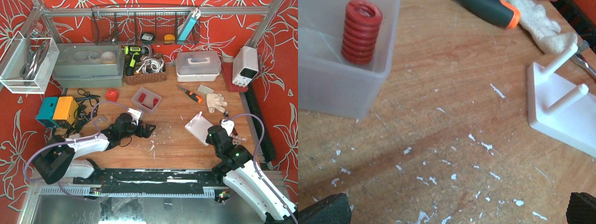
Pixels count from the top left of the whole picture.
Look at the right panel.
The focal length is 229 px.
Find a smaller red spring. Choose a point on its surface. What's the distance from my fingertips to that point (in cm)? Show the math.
Where the fingertips would meet: pixel (458, 204), depth ≈ 9.5 cm
Smaller red spring: pixel (360, 32), depth ≈ 19.5 cm
Ahead = object depth - fingertip depth = 19.5 - 9.5 = 10.0 cm
Right of the fingertips ≈ -8.3 cm
Down from the fingertips ≈ -11.2 cm
Straight-line distance = √(ahead² + right² + down²) = √(10.0² + (-8.3)² + (-11.2)²) = 17.2 cm
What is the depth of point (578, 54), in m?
0.451
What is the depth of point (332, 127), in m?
0.187
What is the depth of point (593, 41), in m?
0.583
